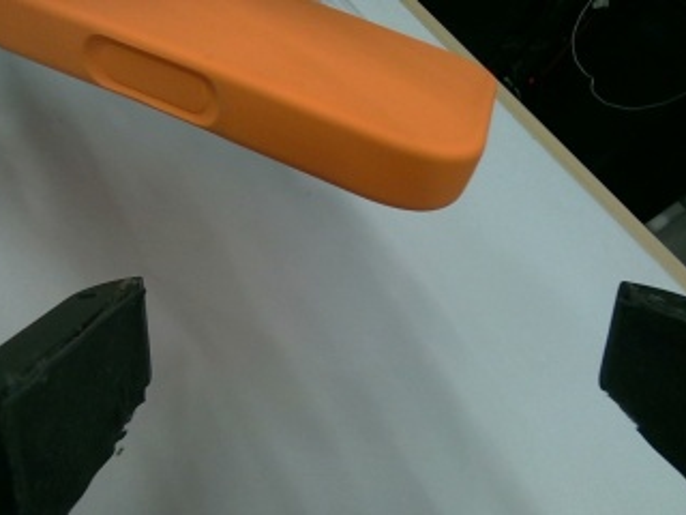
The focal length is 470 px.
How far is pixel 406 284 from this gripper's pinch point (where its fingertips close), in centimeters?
10.0

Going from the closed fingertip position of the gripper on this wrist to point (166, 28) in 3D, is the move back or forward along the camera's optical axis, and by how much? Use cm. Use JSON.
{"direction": "back", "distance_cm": 3.2}

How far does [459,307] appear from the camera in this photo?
0.216 metres

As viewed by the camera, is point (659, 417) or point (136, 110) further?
point (136, 110)

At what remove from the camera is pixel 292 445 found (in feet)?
0.474

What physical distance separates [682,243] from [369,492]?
1609 mm

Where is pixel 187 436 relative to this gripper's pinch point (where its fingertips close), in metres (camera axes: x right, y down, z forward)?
(-0.050, 0.045, 0.020)

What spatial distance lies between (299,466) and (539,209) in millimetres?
239

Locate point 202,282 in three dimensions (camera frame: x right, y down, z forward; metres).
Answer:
(-0.050, 0.009, 0.166)

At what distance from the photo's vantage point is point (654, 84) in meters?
1.143

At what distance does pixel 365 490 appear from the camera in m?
0.146

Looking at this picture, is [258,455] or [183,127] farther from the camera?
[183,127]

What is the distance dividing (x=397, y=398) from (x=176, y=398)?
0.256 feet

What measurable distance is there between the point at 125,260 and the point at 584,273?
25.4 centimetres

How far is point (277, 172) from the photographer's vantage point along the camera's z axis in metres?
0.218

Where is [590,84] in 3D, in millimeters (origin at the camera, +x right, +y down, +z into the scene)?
(695, -485, 1324)

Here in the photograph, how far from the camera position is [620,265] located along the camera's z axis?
1.021ft

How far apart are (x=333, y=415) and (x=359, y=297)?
0.174 feet

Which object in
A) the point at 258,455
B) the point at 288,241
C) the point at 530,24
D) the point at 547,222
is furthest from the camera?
the point at 530,24

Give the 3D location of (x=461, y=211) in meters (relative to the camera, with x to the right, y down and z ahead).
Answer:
(0.067, -0.026, 0.267)

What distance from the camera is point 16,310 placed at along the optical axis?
13.3 cm

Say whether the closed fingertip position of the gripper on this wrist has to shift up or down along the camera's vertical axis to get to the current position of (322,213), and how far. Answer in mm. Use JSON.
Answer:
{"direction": "up", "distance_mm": 27}

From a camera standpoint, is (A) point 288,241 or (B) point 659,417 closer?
(B) point 659,417

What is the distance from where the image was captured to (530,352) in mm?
219

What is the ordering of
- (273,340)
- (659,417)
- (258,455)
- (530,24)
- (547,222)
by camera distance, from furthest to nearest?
(530,24) → (547,222) → (273,340) → (258,455) → (659,417)

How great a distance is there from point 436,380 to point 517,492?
4.7 centimetres

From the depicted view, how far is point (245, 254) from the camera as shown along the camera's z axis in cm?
18.1
